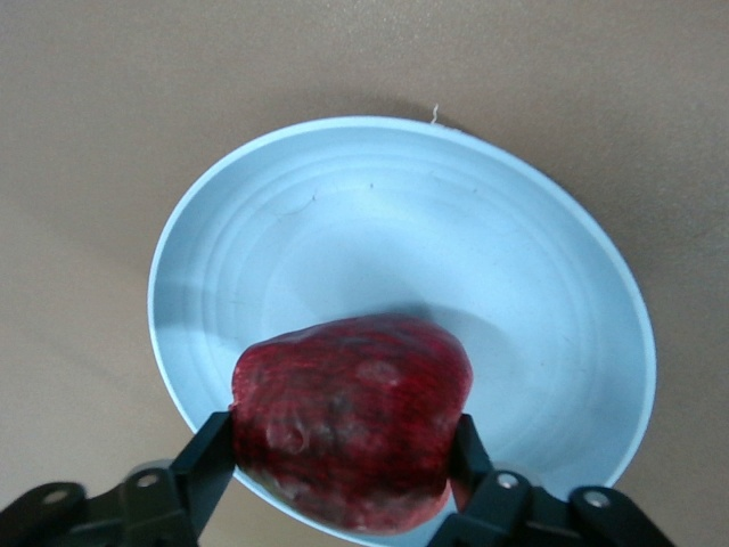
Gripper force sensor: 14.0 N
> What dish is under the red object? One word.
Plate
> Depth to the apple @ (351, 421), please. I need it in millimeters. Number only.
123
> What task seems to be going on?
Picking or placing a red object
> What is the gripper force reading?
The gripper force sensor reads 14.0 N.
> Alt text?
A robot gripper holds a dark red, apple-like object over a light blue plate on a tan surface.
